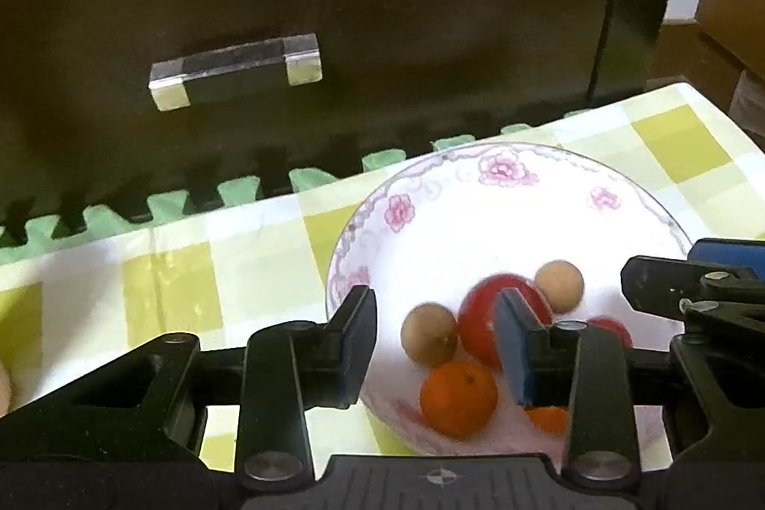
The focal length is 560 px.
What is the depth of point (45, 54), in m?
0.235
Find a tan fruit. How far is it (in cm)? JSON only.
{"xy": [429, 334], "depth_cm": 23.6}
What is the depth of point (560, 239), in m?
0.303
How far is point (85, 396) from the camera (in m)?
0.072
